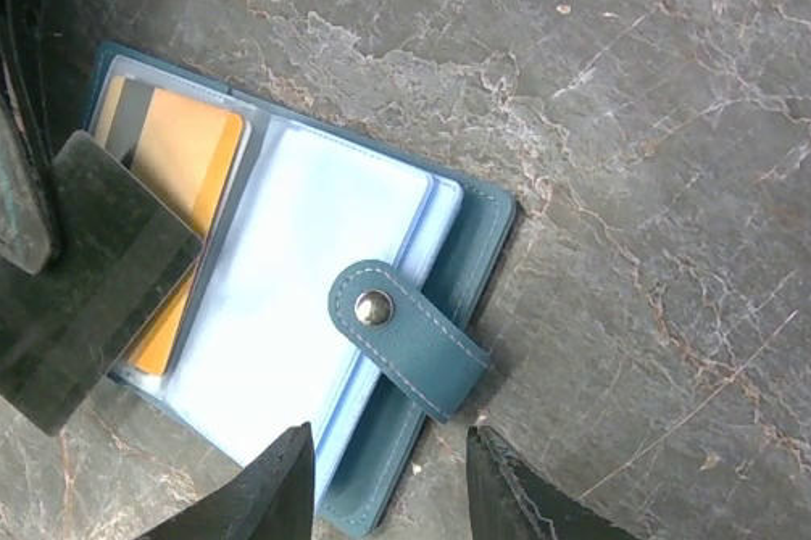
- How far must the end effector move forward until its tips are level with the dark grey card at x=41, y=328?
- 2.6 in
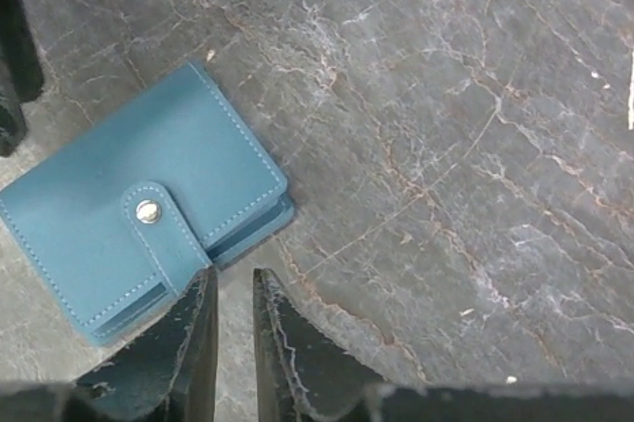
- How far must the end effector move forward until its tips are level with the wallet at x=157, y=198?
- 2.8 in
